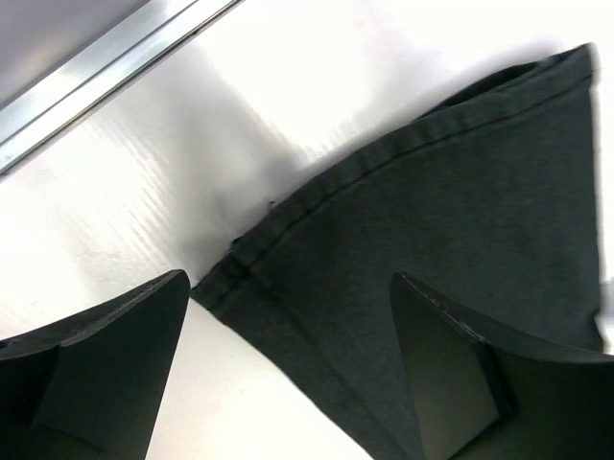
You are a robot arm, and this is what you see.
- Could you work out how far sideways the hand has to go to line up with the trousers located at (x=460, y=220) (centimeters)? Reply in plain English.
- The side-to-side move that centers the gripper on the trousers located at (x=460, y=220) is 10 cm to the right.
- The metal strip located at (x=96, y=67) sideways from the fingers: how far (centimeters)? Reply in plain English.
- Compared with the fingertips, the metal strip located at (x=96, y=67) sits off to the side by 9 cm to the left.
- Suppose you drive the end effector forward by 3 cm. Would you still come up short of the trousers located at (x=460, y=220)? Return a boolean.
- True
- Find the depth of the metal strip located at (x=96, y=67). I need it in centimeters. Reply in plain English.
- From the lens, the metal strip located at (x=96, y=67) is about 17 cm away.
